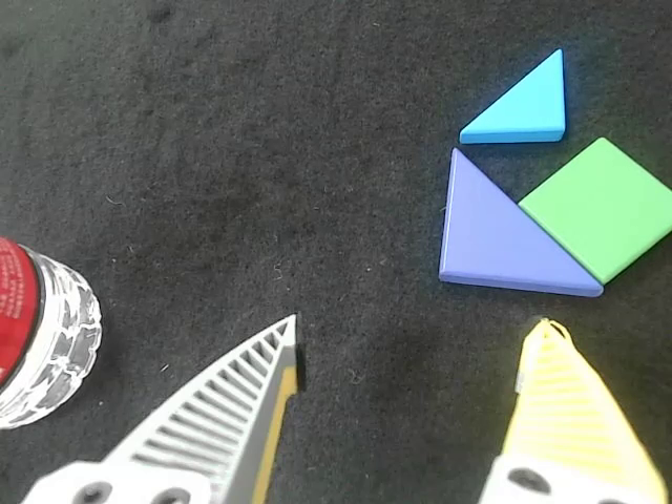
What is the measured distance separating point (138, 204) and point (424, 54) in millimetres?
130

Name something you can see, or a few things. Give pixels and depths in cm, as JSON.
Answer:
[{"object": "blue triangle", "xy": [525, 110], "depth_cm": 16.3}, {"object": "green square", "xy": [599, 205], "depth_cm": 14.5}]

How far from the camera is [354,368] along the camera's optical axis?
0.154 m

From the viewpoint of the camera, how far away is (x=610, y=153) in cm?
14.9

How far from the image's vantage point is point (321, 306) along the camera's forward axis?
16.4 cm

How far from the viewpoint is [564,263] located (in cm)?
14.1

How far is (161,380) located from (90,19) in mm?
186

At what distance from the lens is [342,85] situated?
0.635 feet

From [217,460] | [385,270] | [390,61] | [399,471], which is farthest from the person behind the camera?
[390,61]

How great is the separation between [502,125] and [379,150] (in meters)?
0.043

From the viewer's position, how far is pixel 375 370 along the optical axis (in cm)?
15.3

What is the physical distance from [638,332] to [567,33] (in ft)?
0.367

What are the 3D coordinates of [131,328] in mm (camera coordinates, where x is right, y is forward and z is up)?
(-71, 176, -30)

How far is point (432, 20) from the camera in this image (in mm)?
195

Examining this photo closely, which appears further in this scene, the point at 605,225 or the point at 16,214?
the point at 16,214

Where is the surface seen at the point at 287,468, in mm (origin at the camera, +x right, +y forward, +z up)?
(-12, 148, -69)

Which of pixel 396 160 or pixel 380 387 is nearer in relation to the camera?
pixel 380 387

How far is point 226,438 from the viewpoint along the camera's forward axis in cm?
8.5
